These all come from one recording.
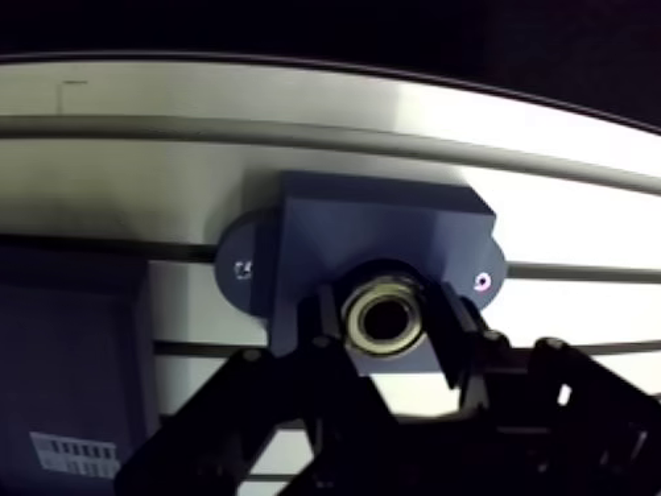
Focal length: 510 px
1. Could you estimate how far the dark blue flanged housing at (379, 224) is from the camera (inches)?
6.6
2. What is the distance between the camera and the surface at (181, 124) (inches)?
6.7
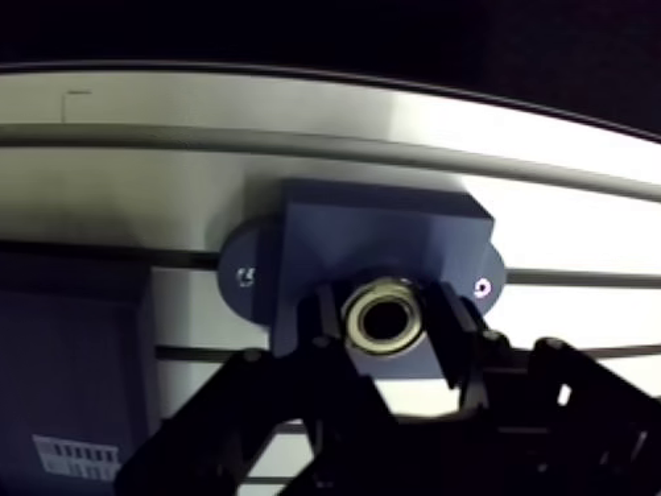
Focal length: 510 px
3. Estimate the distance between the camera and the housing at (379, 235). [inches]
6.8
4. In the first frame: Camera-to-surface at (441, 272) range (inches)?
7.1
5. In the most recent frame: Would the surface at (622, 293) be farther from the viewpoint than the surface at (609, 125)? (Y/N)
Y
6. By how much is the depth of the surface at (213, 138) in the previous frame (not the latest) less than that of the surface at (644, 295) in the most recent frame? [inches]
2.7
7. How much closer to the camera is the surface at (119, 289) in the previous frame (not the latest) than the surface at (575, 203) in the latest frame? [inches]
1.6
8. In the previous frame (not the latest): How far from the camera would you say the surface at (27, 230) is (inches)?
6.9
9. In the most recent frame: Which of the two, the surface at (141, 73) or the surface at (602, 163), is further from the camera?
surface at (602, 163)
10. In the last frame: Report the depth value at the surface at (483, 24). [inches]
6.5
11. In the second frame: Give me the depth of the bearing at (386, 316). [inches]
7.1
